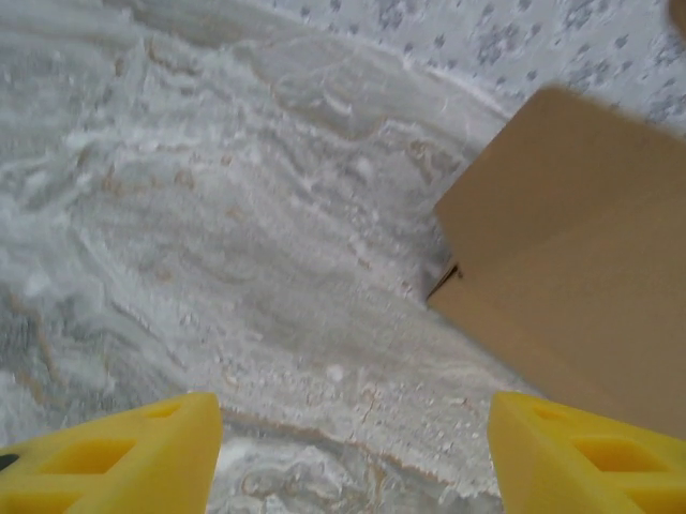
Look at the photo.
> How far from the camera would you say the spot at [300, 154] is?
334 mm
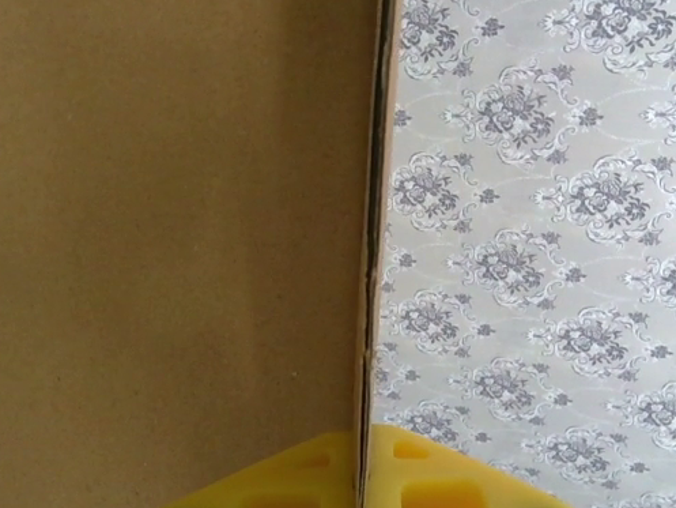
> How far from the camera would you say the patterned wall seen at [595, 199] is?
364 mm
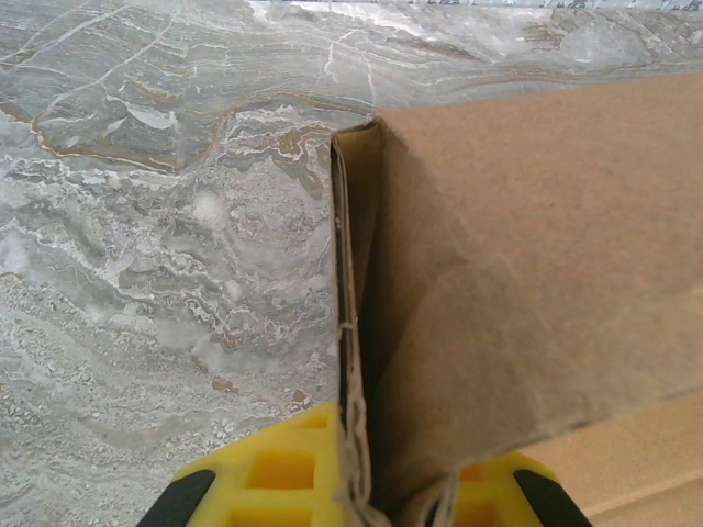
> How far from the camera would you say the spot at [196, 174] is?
232 mm
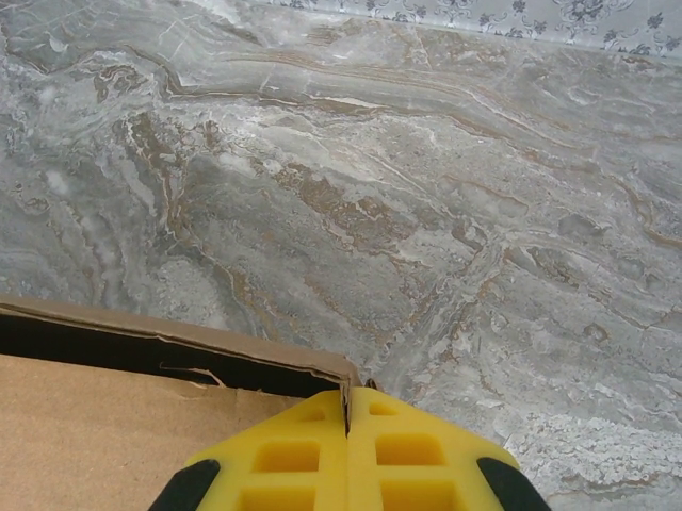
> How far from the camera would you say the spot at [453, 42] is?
392 mm
